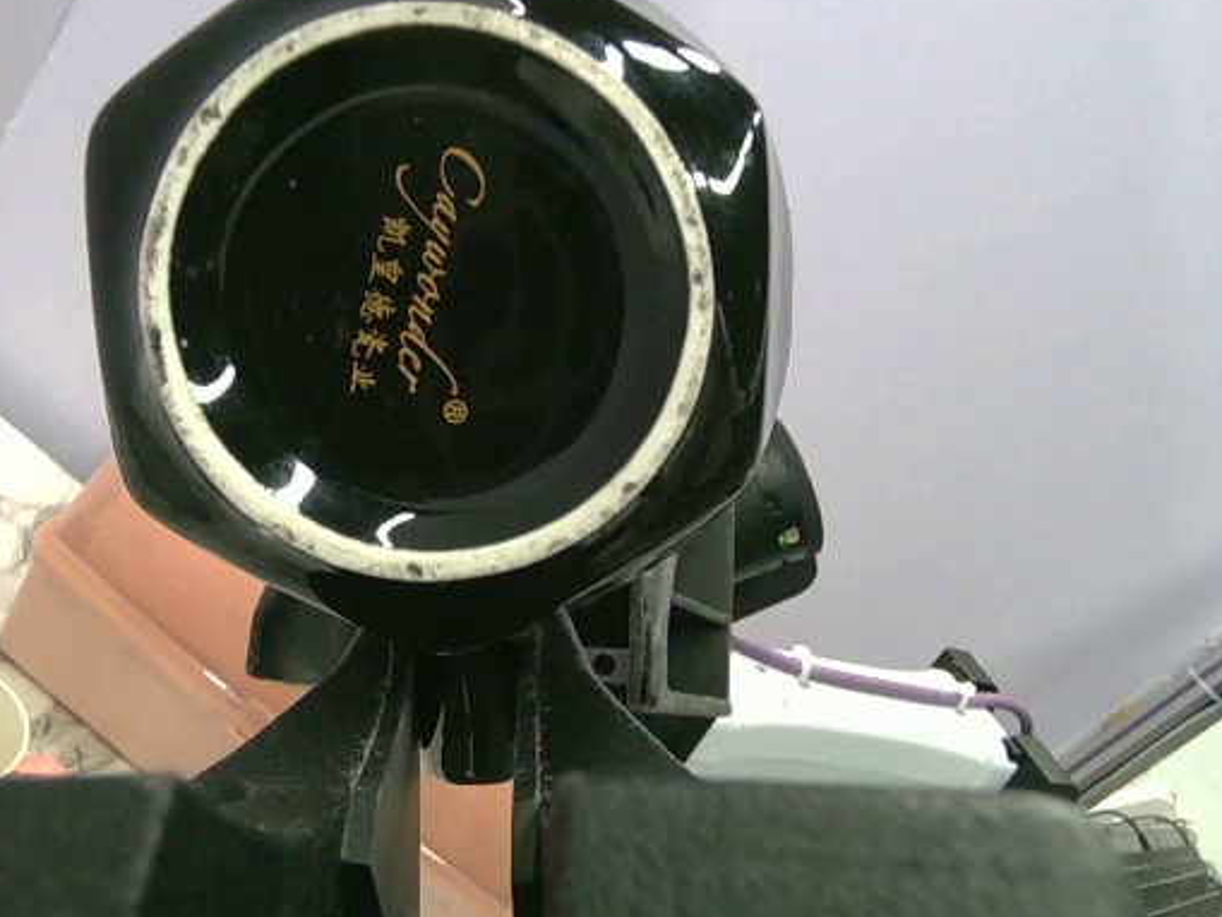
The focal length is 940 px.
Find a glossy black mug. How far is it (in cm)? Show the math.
Location: (442, 229)
Opposite edges: (98, 119), (764, 436)
Size in the image = √((764 - 98)² + (436 - 119)²) = 738 px
Real size ≈ 7.3 cm
Distance = focal length · real size / size in the image = 940 · 7.3 / 738 = 9.3 cm
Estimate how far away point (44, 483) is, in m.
0.816
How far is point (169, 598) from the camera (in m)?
0.604
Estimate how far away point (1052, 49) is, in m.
0.630
